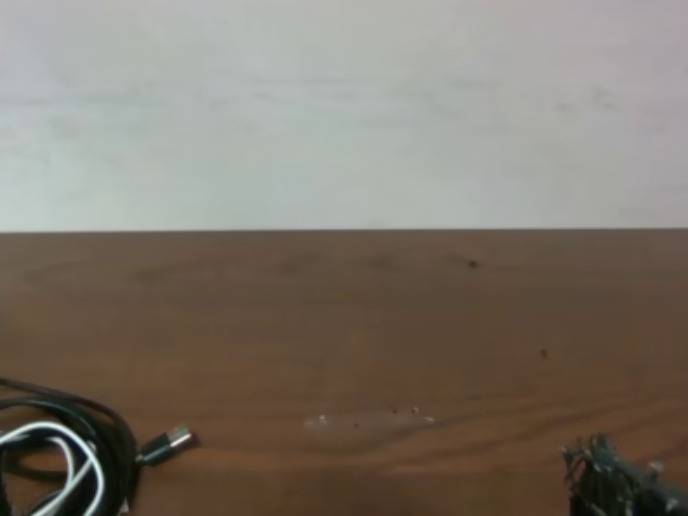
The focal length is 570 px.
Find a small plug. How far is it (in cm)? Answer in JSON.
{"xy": [164, 449], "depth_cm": 32.6}
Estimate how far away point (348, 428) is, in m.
0.350
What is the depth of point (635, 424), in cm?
34.5
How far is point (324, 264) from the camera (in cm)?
54.2
